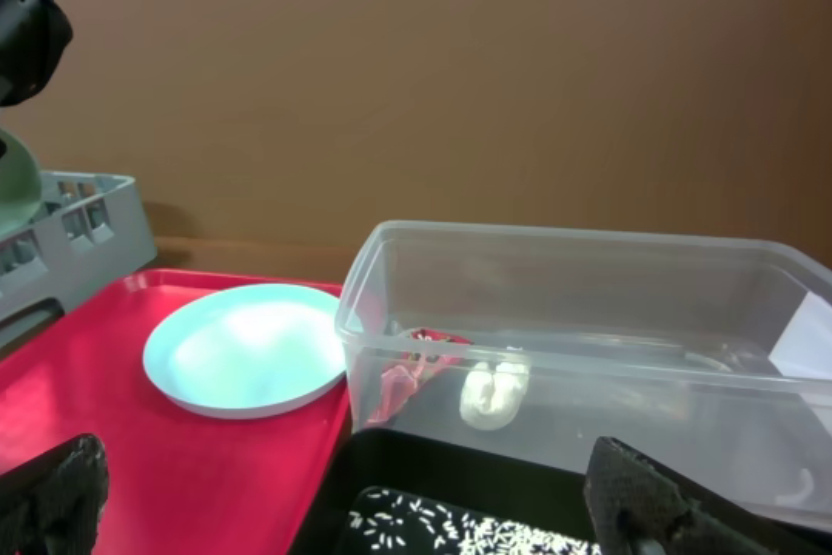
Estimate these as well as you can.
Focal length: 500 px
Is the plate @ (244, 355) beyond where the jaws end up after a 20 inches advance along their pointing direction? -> no
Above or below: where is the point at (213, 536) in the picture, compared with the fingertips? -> The point at (213, 536) appears below the fingertips in the picture.
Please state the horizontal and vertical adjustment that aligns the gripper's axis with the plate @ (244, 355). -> Shift 9.1 centimeters to the left and 17.3 centimeters down.
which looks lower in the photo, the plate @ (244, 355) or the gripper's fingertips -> In the photo, the gripper's fingertips appear lower than the plate @ (244, 355).
